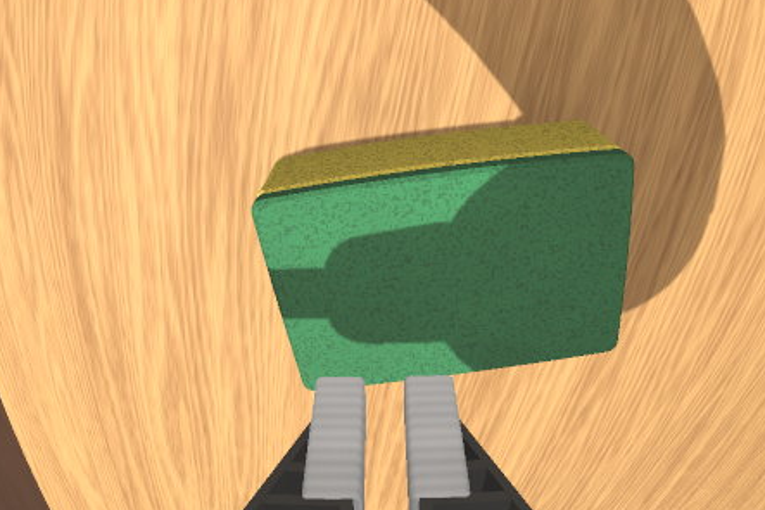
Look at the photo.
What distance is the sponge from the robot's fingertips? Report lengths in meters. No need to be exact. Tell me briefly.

Straight-line range from the fingertips to the sponge: 0.04 m.

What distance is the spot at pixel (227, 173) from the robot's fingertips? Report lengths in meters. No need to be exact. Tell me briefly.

Straight-line range from the fingertips to the spot at pixel (227, 173): 0.09 m.

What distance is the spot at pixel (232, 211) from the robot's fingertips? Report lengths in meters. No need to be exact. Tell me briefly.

Straight-line range from the fingertips to the spot at pixel (232, 211): 0.08 m.

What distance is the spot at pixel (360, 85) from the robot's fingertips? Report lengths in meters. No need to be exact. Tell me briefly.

Straight-line range from the fingertips to the spot at pixel (360, 85): 0.09 m.

